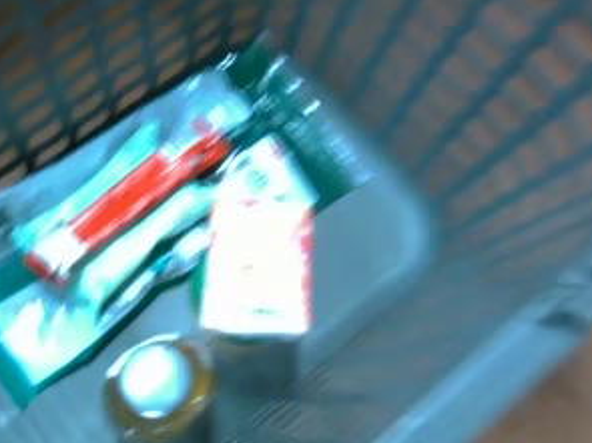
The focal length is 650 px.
Tell which is farther away: the spot at pixel (19, 149) or the spot at pixel (322, 79). The spot at pixel (322, 79) sits farther back.
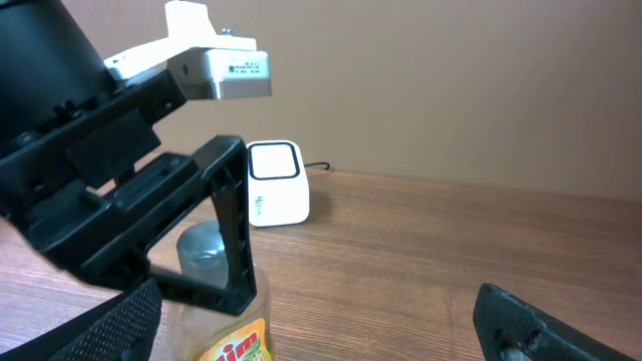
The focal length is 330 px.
Tell which is farther away: the spot at pixel (123, 263) or the spot at pixel (383, 326). The spot at pixel (383, 326) sits farther back.
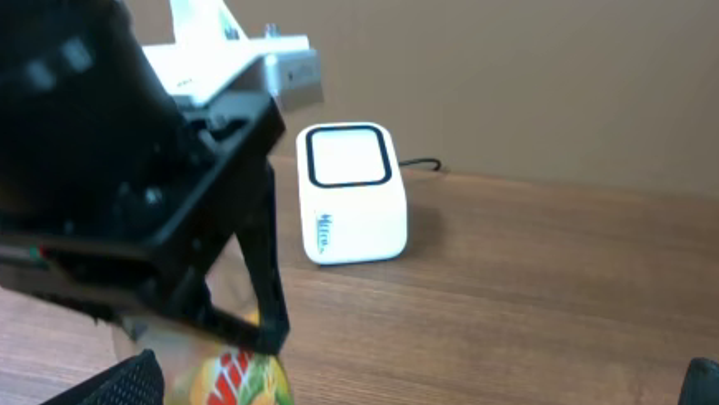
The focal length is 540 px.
Tell which is farther away: the spot at pixel (409, 136) or the spot at pixel (495, 318). The spot at pixel (409, 136) sits farther back.
